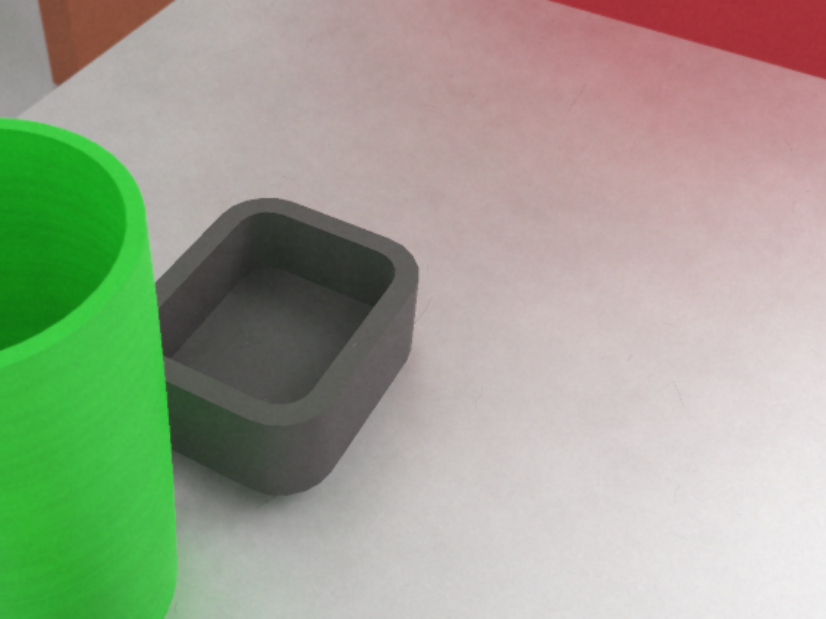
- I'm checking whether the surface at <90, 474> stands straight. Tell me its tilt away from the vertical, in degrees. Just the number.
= 1
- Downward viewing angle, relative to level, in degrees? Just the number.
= 46
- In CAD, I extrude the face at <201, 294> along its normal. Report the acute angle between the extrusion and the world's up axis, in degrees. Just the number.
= 90
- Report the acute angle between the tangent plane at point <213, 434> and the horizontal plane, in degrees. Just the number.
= 90
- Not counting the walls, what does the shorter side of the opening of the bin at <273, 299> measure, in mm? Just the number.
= 62
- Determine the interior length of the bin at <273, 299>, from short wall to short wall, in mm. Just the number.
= 79
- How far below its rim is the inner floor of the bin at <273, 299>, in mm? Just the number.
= 29
